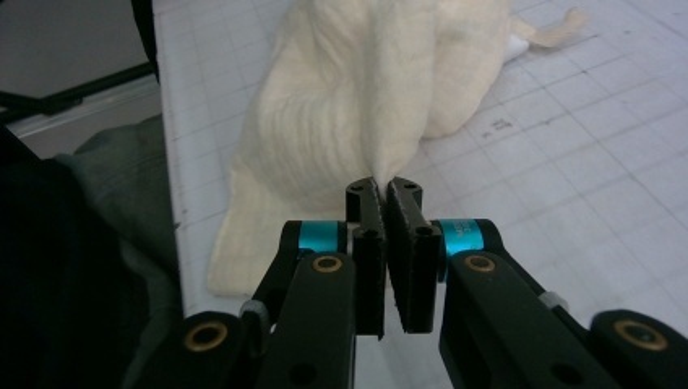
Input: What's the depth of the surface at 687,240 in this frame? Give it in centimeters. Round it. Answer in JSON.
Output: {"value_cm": 13}
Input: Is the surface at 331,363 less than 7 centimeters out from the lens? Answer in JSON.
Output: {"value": true}
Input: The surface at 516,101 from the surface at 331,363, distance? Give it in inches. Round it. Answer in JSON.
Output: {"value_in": 7}
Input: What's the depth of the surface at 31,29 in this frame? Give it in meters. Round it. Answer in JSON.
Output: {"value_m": 1.54}
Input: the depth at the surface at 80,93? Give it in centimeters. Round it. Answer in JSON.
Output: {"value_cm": 126}
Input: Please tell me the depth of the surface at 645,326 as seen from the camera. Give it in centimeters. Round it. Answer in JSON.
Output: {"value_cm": 5}
